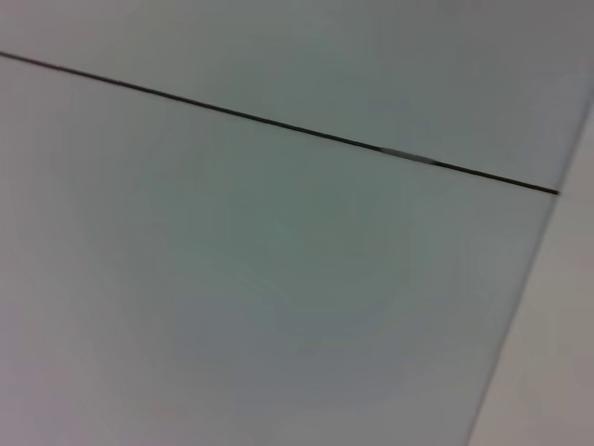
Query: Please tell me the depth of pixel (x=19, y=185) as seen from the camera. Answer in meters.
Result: 0.484
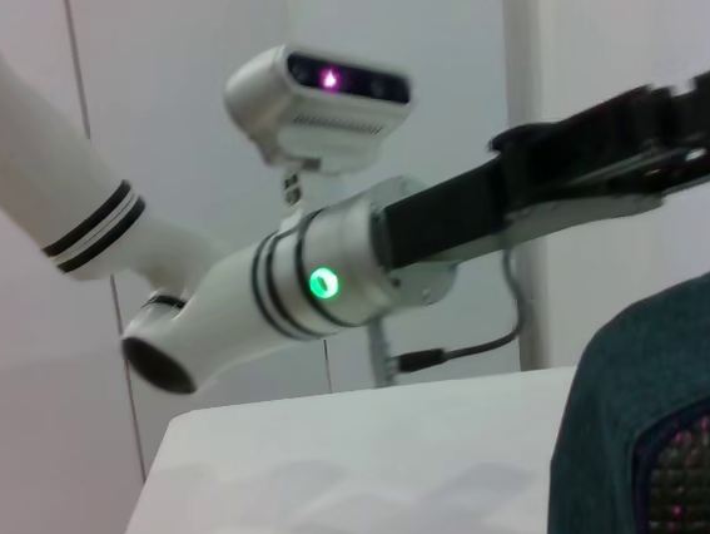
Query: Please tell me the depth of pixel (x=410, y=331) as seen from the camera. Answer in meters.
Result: 1.306
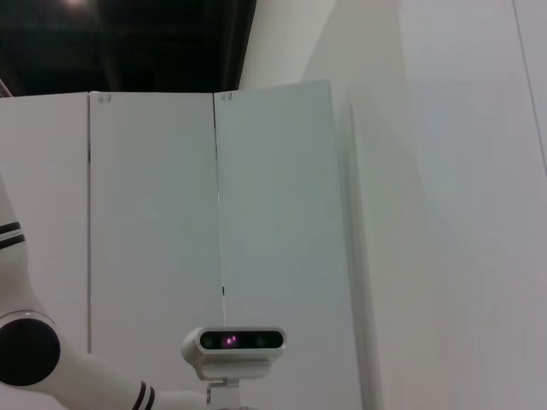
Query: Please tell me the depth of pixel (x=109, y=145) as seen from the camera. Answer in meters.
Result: 1.528
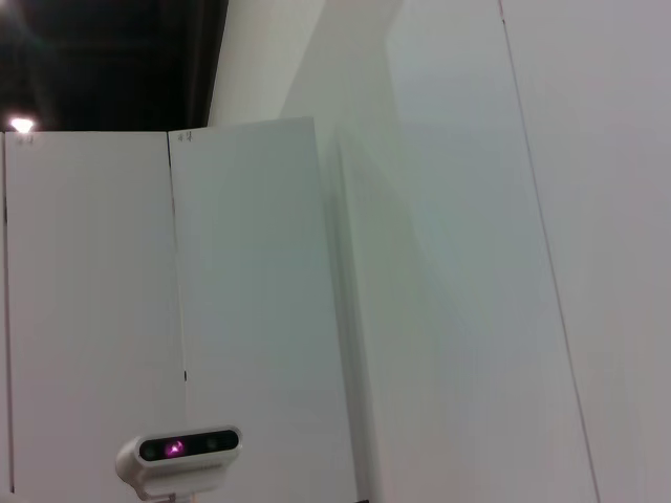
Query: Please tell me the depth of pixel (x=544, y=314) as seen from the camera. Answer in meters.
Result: 0.729
